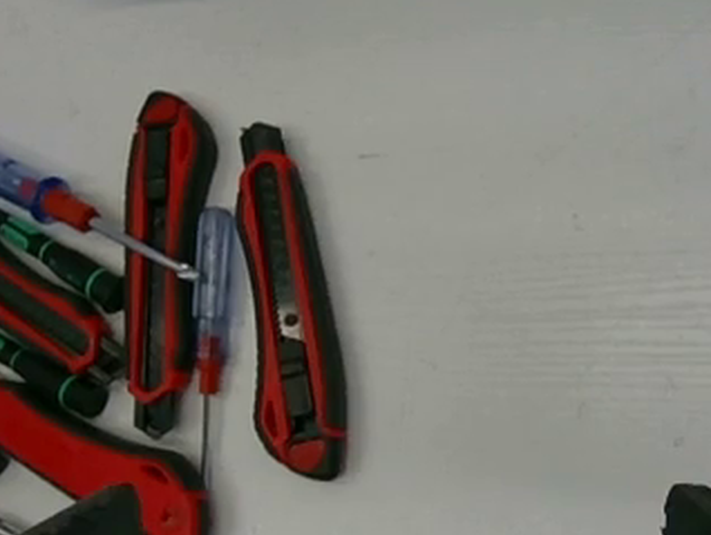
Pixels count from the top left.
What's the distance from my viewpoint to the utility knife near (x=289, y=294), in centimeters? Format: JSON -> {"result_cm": 37.7}
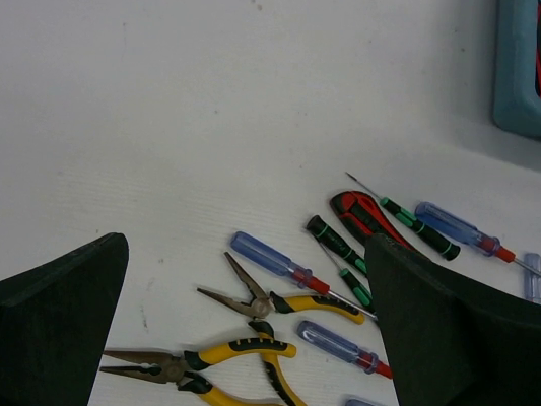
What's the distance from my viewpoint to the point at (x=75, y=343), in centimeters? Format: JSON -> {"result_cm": 10.8}
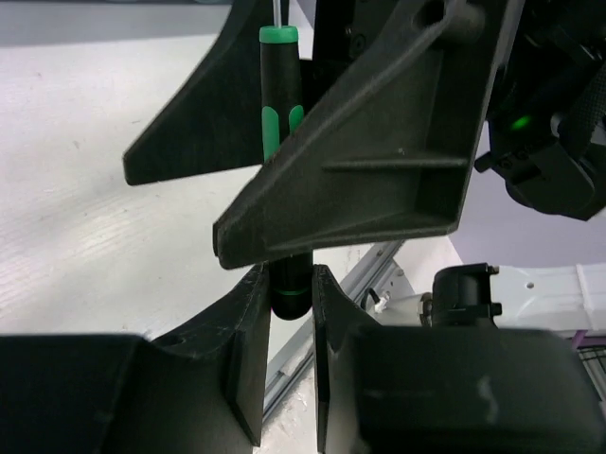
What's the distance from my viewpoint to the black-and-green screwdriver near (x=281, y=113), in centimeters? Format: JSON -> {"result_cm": 11.5}
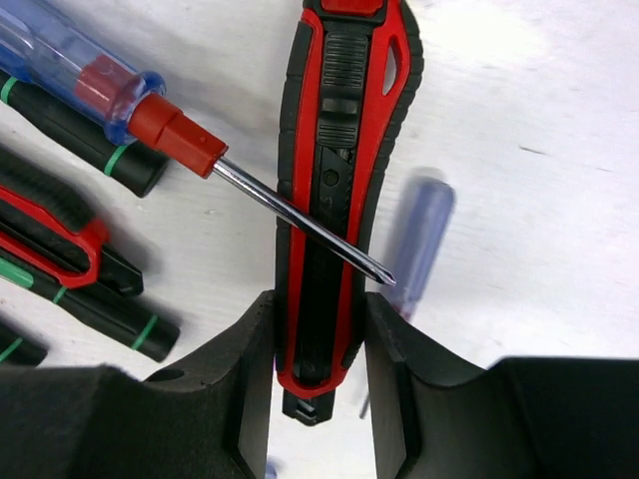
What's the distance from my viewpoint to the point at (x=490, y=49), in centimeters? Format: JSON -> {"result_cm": 13.4}
